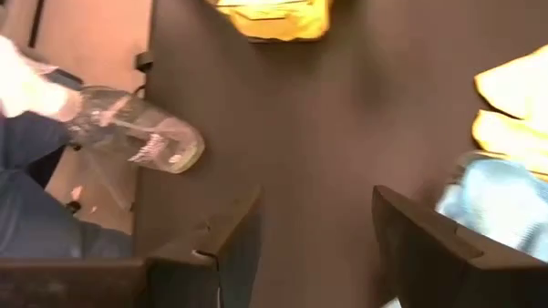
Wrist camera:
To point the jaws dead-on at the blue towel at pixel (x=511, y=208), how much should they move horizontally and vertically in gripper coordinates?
Right 0.179 meters; down 0.085 meters.
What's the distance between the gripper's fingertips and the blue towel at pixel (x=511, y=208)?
0.235 meters.
